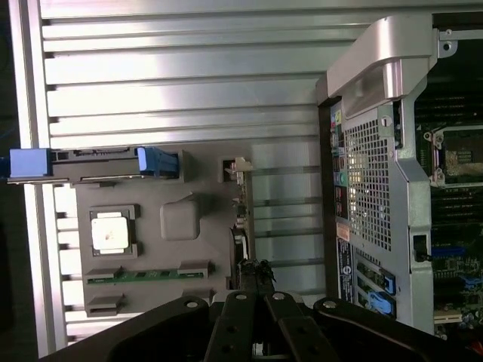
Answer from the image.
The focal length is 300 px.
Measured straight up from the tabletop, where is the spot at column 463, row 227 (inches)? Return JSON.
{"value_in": 0.6}
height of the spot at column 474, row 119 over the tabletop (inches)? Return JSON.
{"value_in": 0.7}
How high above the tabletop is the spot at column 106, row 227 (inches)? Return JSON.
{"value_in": 0.9}
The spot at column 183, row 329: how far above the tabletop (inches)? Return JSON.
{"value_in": 11.1}
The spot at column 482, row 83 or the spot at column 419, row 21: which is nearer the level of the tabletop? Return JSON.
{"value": "spot at column 482, row 83"}
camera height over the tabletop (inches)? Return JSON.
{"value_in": 14.8}
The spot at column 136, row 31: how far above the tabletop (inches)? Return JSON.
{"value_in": 0.0}
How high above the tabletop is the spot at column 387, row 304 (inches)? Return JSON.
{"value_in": 5.5}
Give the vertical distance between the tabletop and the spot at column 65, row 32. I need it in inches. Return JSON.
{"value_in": 0.0}
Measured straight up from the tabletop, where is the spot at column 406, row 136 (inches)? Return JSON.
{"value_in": 6.0}
